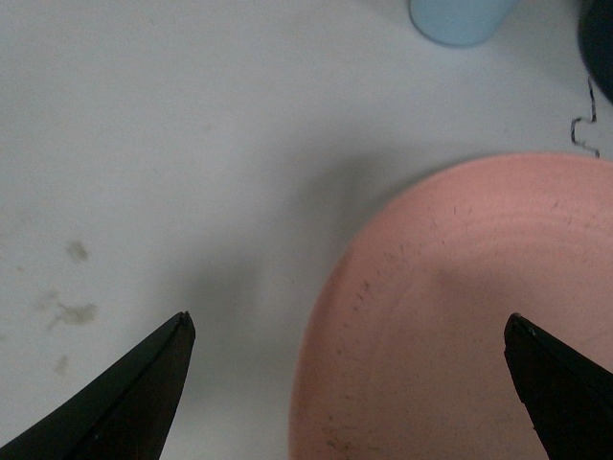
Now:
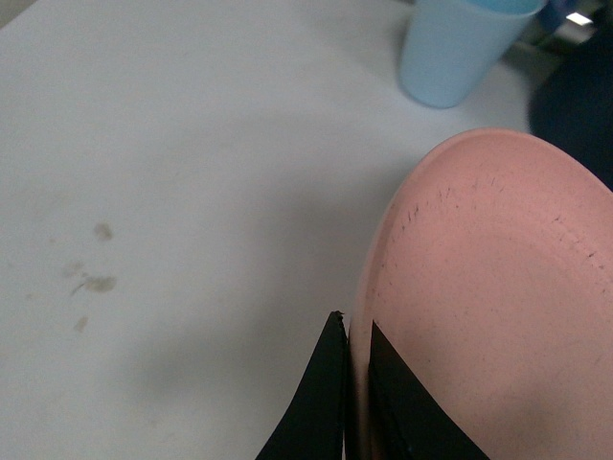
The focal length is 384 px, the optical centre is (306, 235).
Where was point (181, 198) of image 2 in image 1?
[163, 200]
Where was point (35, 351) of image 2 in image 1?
[13, 402]
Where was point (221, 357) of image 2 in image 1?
[225, 389]
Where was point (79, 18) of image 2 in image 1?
out of view
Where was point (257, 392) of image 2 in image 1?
[270, 427]
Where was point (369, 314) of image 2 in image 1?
moved
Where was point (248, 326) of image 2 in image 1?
[253, 347]
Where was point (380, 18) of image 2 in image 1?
out of view
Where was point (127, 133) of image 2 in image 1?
[95, 129]
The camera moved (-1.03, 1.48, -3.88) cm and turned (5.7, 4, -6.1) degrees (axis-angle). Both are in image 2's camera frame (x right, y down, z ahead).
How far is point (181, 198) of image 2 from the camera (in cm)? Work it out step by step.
In image 1: (163, 200)
Lens distortion: small
Corrected for the turn = (163, 200) rotated by (-5.7, -4, 6.1) degrees = (135, 221)
Disparity in x = 135 − 181 = -46 px
Pixels from centre = 135 − 306 = -171 px
Depth = (focal length × move right − pixels from centre × move ahead) ÷ disparity = (384 × (-1.03) − (-171) × (-3.88)) ÷ (-46) = (-395.52 − 663.48) ÷ (-46) = -1059 ÷ (-46) = 23.0 cm
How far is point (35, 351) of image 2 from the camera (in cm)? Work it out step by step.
In image 1: (13, 402)
Lens distortion: small
Corrected for the turn = (13, 402) rotated by (-5.7, -4, 6.1) degrees = (-68, 424)
Disparity in x = -68 − 35 = -103 px
Pixels from centre = -68 − 306 = -374 px
Depth = (focal length × move right − pixels from centre × move ahead) ÷ disparity = (384 × (-1.03) − (-374) × (-3.88)) ÷ (-103) = (-395.52 − 1451.12) ÷ (-103) = -1846.64 ÷ (-103) = 17.9 cm
